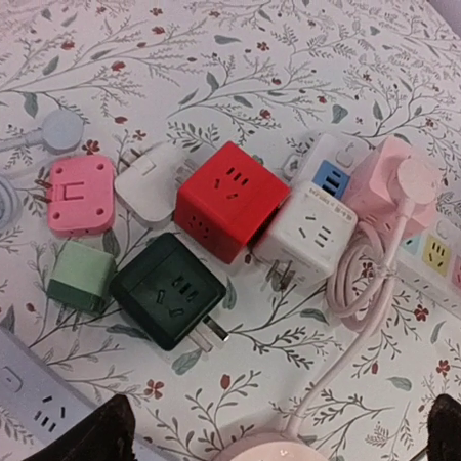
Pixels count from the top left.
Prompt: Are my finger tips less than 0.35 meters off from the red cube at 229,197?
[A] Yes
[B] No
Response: [A] Yes

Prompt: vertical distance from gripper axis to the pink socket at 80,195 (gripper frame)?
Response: 0.018 meters up.

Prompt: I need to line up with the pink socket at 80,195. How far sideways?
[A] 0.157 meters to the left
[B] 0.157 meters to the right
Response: [A] 0.157 meters to the left

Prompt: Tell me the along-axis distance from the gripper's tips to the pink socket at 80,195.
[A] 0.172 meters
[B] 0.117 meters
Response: [A] 0.172 meters

